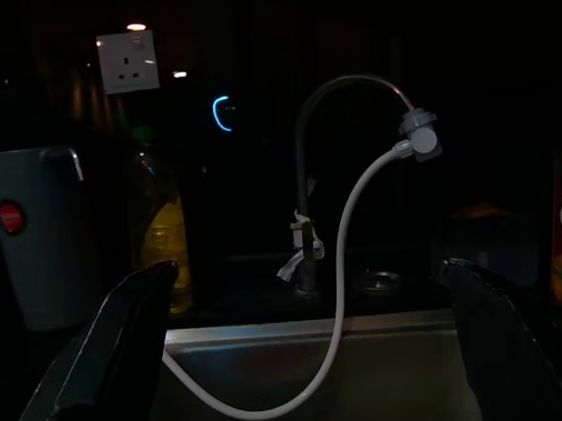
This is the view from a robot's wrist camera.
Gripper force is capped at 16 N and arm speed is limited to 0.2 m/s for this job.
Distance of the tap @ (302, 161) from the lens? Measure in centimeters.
approximately 60.3 cm
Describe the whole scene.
This is a very dark view of a sink with a tall curved tap and a hose running from it down into the basin. A grey container and a bottle of yellow liquid stand to the left, with a wall socket above them. Dark gripper fingers reach in from the lower left and lower right.
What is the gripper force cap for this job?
16 N
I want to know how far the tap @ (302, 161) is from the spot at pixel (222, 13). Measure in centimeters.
approximately 24.0 cm
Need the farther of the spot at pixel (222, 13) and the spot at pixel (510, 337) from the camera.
the spot at pixel (222, 13)
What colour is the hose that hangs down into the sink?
White
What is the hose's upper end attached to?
The end of the curved tap
